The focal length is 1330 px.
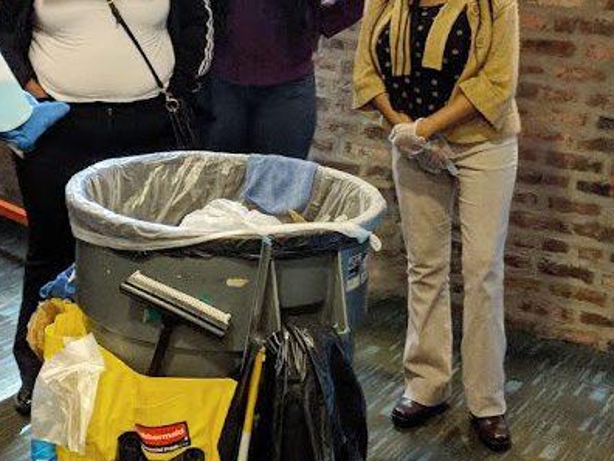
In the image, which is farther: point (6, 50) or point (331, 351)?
point (6, 50)

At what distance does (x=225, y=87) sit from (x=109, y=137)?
22.0 inches

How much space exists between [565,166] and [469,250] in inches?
34.6

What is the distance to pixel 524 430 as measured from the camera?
3759mm

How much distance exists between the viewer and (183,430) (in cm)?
242

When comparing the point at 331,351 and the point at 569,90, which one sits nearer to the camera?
the point at 331,351

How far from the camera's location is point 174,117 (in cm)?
341

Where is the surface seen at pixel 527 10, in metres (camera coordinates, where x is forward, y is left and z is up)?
(4.22, -0.70, 0.70)

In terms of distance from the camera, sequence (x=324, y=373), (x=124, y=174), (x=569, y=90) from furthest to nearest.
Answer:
(x=569, y=90) → (x=124, y=174) → (x=324, y=373)

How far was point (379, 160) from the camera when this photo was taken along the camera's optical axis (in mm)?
4613

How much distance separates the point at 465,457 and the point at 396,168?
80 centimetres

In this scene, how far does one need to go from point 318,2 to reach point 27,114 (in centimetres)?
137

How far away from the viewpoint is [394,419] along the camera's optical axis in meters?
3.72

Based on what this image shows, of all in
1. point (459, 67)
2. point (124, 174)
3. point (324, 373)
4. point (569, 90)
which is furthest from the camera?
point (569, 90)

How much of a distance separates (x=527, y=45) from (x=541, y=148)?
33 cm

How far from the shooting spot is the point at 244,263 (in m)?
2.41

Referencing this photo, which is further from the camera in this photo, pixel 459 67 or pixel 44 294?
pixel 459 67

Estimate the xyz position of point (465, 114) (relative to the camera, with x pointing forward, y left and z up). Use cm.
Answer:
(343, -41, 30)

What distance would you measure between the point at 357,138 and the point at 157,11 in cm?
141

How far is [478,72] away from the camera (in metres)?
3.41

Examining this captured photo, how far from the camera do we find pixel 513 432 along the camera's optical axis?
375 centimetres

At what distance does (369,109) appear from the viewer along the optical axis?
390 cm

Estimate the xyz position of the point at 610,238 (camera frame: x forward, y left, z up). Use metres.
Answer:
(4.29, -0.97, -0.02)
